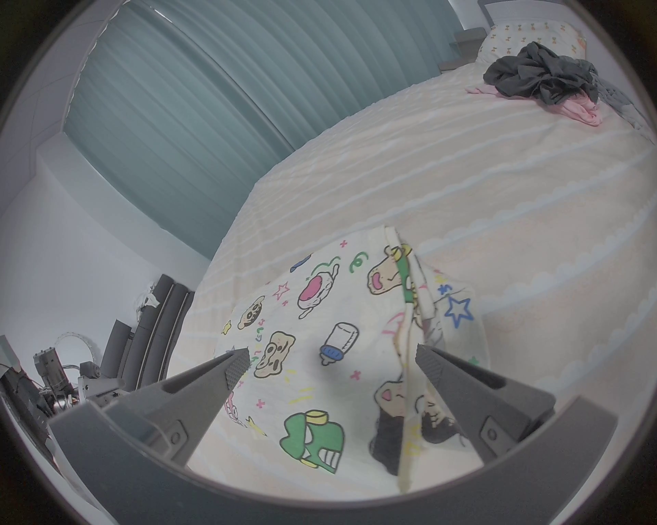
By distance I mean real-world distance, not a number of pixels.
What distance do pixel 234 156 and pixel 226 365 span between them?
1593 millimetres

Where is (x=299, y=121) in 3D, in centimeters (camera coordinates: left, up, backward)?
(19.8, 101.0, -104.2)

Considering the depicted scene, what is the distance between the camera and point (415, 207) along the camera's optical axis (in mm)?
210

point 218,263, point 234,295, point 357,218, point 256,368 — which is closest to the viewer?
point 256,368

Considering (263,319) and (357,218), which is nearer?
(263,319)

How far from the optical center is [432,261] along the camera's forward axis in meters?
0.16

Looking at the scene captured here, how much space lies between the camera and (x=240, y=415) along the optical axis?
11.6 cm

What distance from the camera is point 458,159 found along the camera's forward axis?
207mm

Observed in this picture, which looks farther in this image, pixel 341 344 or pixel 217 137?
pixel 217 137

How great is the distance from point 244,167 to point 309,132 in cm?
58.9

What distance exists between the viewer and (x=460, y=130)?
238 mm

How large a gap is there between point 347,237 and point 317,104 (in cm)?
132.8

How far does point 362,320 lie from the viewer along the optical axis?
0.13m

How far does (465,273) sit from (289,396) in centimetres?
17.7

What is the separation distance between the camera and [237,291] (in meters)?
0.37

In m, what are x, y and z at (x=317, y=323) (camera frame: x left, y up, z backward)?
(0.009, -0.052, -0.147)

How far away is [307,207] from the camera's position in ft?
1.28

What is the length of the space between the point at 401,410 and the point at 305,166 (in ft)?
2.35

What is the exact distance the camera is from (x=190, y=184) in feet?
4.23

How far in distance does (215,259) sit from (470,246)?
80.4 cm

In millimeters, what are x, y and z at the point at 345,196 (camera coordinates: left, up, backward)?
(-34, 128, -325)

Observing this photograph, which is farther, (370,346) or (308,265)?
(308,265)

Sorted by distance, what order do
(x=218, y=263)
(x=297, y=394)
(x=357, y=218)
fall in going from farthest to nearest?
(x=218, y=263), (x=357, y=218), (x=297, y=394)
